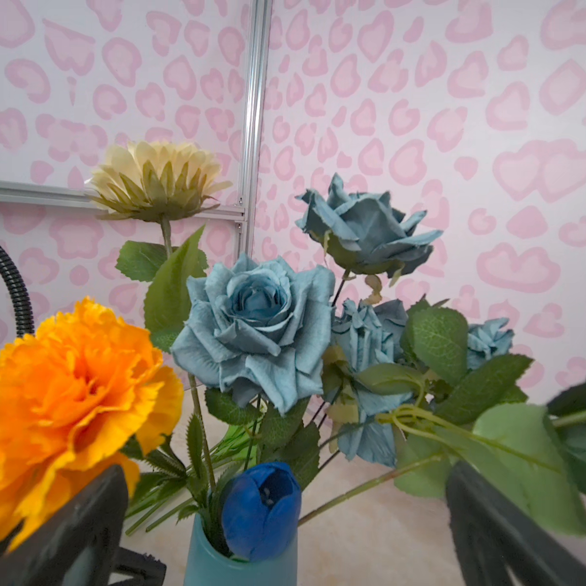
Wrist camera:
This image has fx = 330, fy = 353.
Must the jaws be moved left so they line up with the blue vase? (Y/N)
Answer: Y
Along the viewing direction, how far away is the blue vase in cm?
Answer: 19.5 cm
